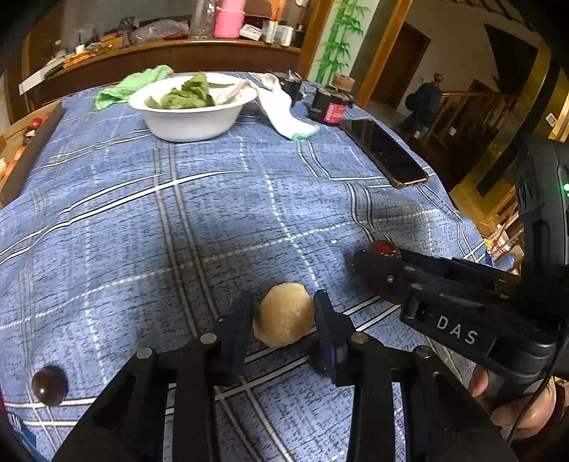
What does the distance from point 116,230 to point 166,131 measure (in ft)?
0.392

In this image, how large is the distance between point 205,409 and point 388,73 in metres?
4.932

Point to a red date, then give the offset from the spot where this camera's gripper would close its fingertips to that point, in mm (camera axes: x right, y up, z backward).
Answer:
(383, 247), offset (73, 29, -18)

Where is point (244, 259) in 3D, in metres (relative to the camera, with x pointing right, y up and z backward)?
(-0.027, -0.013, -0.149)

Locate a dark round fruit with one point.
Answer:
(50,384)

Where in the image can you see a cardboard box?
(20,149)

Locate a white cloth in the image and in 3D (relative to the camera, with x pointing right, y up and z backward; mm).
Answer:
[281,107], at (-3, 180, -259)

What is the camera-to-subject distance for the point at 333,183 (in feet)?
0.595

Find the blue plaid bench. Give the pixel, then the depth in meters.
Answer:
(214,198), 0.163 meters

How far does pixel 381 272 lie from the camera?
0.127 m

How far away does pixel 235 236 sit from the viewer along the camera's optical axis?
0.157 m

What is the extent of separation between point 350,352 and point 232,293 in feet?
0.275

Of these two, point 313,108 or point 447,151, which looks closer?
point 313,108

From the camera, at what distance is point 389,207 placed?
0.192 m

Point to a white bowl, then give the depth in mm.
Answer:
(192, 120), 177 mm

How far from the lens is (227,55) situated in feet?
1.512

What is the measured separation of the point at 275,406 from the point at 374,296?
0.347 ft

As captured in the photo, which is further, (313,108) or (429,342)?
(313,108)

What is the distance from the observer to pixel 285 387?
0.105m

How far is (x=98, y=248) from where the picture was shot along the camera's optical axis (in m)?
0.118

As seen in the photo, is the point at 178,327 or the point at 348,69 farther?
the point at 348,69

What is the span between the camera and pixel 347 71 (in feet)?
2.180

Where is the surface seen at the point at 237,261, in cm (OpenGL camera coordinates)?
(-3.2, -1.5, -14.6)
